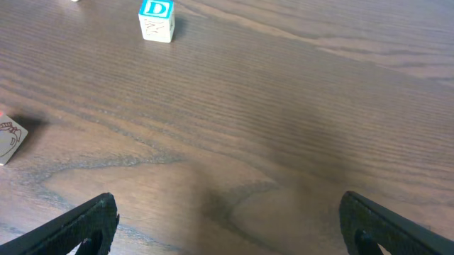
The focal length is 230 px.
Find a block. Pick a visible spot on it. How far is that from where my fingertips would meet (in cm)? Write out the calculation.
Where the fingertips would meet: pixel (224, 210), depth: about 9.5 cm
Block: pixel (157, 17), depth: about 22.2 cm
Forward = object depth - fingertip depth = 22.2 - 9.5 = 12.7 cm
Right of the fingertips: about -6.5 cm
Down from the fingertips: about -14.1 cm
Straight-line distance = sqrt(forward^2 + right^2 + down^2) = sqrt(12.7^2 + (-6.5)^2 + (-14.1)^2) = 20.1 cm
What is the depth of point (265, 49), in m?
0.265
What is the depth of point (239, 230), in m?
0.171
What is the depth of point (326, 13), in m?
0.317
